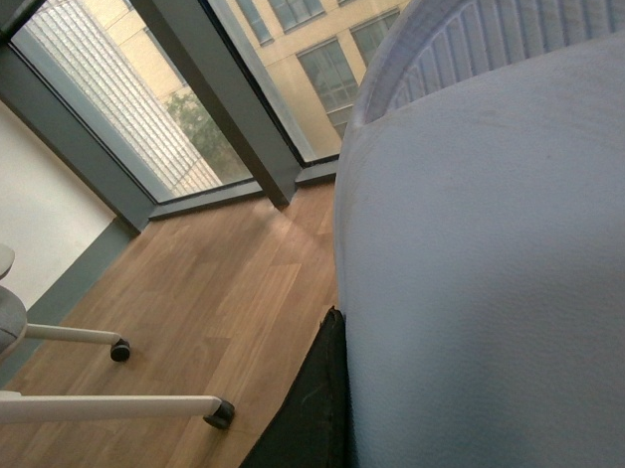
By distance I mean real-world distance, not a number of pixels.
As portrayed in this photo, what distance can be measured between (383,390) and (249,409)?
2.642 ft

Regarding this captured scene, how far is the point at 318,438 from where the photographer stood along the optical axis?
5.8cm

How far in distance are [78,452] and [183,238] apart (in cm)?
83.9

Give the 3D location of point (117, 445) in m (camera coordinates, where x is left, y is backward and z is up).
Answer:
(0.456, -0.913, -0.497)

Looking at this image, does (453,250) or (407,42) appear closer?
(453,250)

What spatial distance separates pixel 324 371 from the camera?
6.4 centimetres

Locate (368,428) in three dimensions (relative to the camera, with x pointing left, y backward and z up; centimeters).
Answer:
(-0.9, -6.6, -3.3)

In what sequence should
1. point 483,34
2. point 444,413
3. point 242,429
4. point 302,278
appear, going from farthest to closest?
point 302,278 > point 242,429 > point 483,34 > point 444,413

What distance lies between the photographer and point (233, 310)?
1.072 metres

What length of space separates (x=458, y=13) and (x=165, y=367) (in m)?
1.113

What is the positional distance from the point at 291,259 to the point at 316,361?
1.045 metres

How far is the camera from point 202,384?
91.3cm

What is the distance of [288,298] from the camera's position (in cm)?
98.9

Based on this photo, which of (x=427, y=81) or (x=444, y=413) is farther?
(x=427, y=81)

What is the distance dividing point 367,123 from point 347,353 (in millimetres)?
57

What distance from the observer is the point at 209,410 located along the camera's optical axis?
0.768 metres

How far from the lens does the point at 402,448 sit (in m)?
0.063

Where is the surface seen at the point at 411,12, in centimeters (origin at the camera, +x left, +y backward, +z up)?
(-2.4, -9.5, 5.3)

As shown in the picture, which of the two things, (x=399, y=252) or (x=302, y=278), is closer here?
(x=399, y=252)

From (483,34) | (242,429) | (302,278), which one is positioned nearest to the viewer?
(483,34)

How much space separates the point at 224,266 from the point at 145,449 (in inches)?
22.31

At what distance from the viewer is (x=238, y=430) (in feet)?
2.504

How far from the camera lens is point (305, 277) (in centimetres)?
101.5
